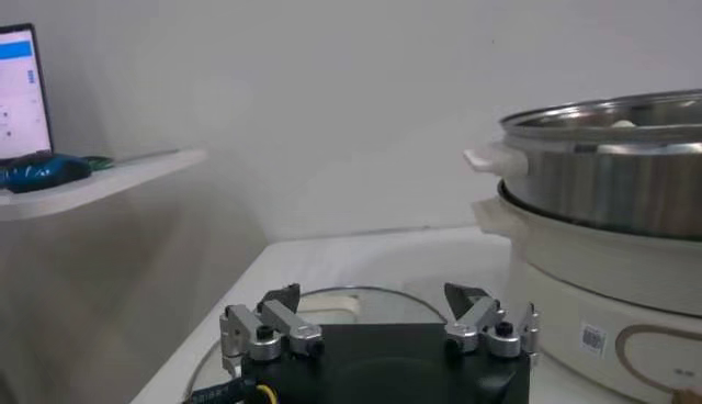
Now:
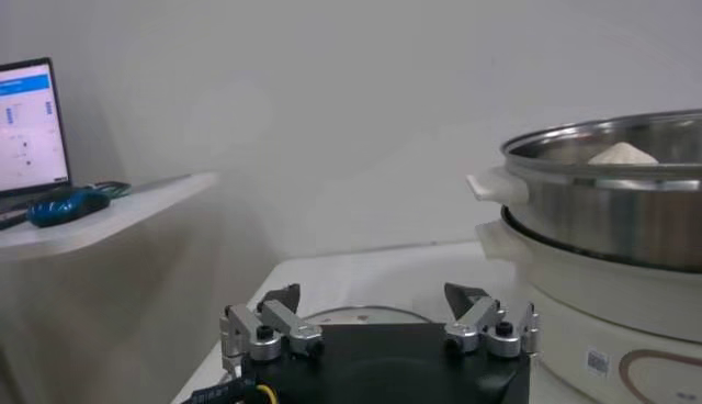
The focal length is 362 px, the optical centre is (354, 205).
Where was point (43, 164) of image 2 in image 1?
[24, 135]
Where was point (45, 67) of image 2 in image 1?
[27, 34]
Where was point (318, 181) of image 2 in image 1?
[311, 161]
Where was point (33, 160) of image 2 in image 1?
[14, 131]
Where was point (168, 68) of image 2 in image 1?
[157, 40]
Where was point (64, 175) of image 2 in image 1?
[46, 147]
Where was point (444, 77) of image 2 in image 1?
[442, 56]
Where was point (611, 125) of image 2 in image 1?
[613, 105]
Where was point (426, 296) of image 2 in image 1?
[419, 279]
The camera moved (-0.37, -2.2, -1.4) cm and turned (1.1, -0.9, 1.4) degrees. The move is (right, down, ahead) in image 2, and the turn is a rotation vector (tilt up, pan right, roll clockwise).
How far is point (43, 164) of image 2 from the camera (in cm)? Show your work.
Match in image 1: (24, 135)
Lens distortion: small
Corrected for the turn = (24, 135) rotated by (-1.1, 0.9, -1.4) degrees = (34, 151)
Parallax in y = 151 − 164 = -13 px
Pixels from centre = 151 − 205 = -54 px
Depth = (focal length × move down − pixels from centre × move ahead) ÷ parallax = (362 × (-2.2) − (-54) × (-1.4)) ÷ (-13) = (-796.4 − 75.6) ÷ (-13) = -872 ÷ (-13) = 67.1 cm
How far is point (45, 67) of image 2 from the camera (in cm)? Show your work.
Match in image 1: (27, 34)
Lens distortion: small
Corrected for the turn = (27, 34) rotated by (-1.1, 0.9, -1.4) degrees = (36, 52)
Parallax in y = 52 − 67 = -15 px
Pixels from centre = 52 − 205 = -153 px
Depth = (focal length × move down − pixels from centre × move ahead) ÷ parallax = (362 × (-2.2) − (-153) × (-1.4)) ÷ (-15) = (-796.4 − 214.2) ÷ (-15) = -1010.6 ÷ (-15) = 67.4 cm
